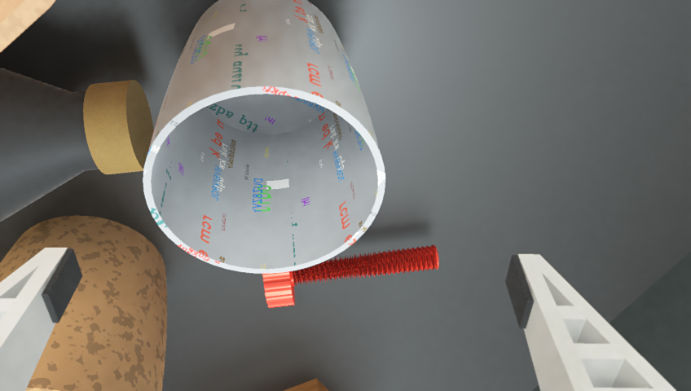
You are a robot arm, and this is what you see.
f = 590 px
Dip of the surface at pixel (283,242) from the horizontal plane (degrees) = 89
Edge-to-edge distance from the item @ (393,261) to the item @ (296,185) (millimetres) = 56
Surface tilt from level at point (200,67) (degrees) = 89
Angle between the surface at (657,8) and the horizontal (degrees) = 0
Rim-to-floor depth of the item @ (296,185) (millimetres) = 69
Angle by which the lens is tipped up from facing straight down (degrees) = 40
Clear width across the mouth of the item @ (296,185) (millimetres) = 62
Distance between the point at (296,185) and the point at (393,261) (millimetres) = 81
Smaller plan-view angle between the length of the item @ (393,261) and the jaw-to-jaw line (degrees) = 4
